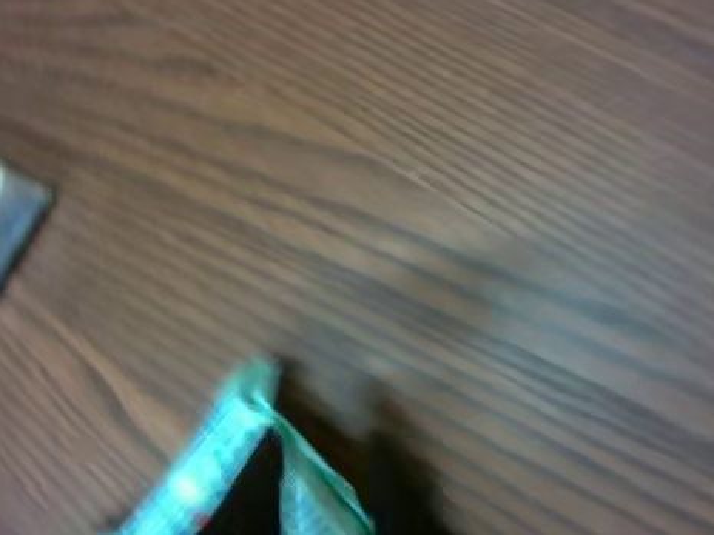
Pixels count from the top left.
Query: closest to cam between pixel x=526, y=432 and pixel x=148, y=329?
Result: pixel x=526, y=432
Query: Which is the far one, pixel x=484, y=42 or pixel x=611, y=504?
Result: pixel x=484, y=42
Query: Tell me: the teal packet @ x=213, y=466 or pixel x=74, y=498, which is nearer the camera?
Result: teal packet @ x=213, y=466
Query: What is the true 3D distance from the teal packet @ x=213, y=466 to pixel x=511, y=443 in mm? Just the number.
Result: 95
